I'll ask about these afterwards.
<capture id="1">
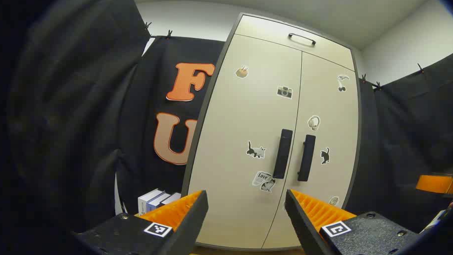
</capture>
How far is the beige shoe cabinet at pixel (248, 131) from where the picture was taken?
16.4 inches or so.
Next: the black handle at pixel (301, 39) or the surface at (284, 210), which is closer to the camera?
The surface at (284, 210) sits closer.
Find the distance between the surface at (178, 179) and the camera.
I'd say 32.8 inches.
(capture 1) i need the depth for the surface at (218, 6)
Depth: 59.1 inches.
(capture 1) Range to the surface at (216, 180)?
I'd estimate 15.7 inches.
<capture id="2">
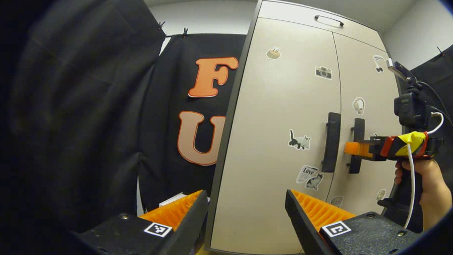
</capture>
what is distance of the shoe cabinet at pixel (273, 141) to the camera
The camera is 12.9 inches from the shoe cabinet at pixel (273, 141).
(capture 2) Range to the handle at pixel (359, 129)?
Around 10.6 inches.
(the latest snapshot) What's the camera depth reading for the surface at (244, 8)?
I'd estimate 53.7 inches.
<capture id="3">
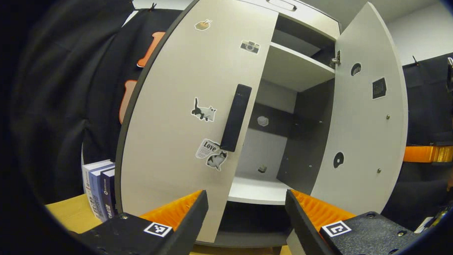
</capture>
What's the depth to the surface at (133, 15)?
Estimated at 28.7 inches.
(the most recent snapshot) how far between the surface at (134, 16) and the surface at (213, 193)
Roughly 51.1 inches.
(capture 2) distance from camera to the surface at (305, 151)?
Its depth is about 12.4 inches.
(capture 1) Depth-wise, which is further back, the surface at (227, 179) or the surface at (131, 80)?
That's the surface at (131, 80).
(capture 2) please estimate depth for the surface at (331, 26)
13.7 inches or so.
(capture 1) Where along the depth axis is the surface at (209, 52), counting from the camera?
It's roughly 37.1 inches from the lens.
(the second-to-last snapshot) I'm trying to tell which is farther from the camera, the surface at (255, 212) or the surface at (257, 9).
The surface at (257, 9) is deeper.
